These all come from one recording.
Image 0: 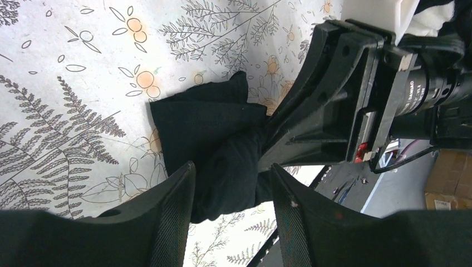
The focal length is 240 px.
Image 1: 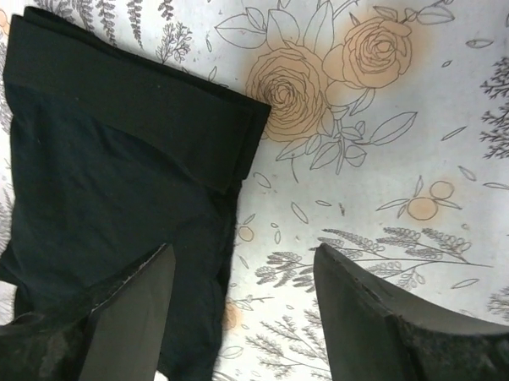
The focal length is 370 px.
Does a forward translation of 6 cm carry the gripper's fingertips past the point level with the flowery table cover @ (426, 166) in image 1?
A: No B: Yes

B

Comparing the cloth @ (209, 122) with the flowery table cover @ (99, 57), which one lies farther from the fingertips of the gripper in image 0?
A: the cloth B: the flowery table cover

B

